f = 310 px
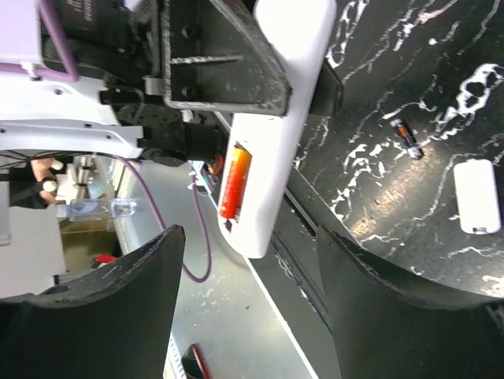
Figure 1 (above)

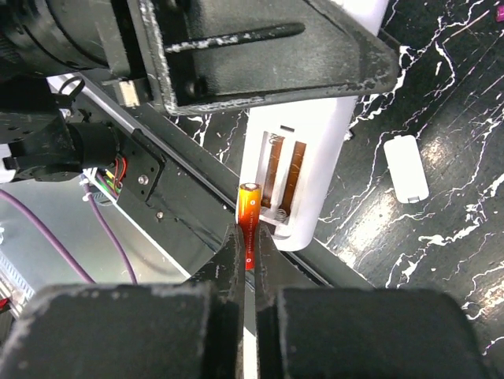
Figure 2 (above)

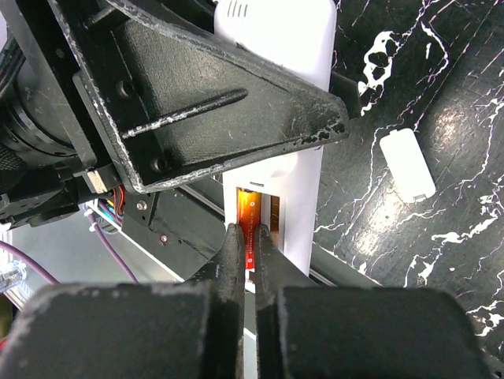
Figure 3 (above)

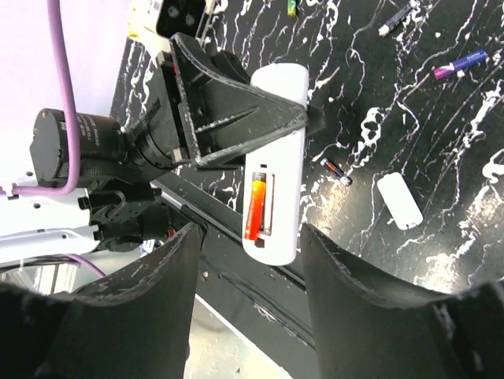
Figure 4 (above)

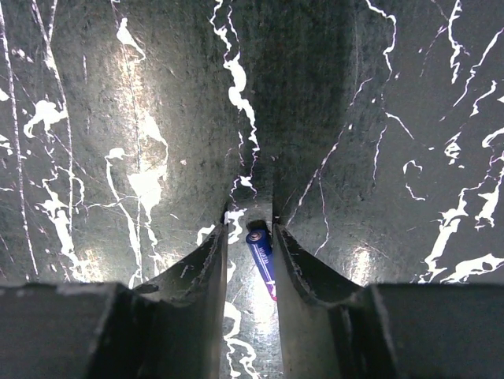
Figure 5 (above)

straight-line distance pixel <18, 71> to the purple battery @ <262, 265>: 131mm
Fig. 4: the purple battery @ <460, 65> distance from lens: 300mm
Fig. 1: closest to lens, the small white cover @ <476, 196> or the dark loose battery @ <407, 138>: The small white cover
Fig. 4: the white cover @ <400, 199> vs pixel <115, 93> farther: Pixel <115, 93>
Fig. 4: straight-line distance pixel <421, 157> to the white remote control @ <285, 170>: 197mm
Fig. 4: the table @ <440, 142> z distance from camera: 318mm
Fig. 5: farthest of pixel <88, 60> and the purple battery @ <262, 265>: The purple battery @ <262, 265>
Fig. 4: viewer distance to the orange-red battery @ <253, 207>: 222mm
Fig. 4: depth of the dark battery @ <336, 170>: 375mm
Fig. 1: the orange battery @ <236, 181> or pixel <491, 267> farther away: Pixel <491, 267>
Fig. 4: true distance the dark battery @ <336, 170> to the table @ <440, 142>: 113mm
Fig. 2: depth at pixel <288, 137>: 134mm
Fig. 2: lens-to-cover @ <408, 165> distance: 284mm
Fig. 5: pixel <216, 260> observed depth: 101mm
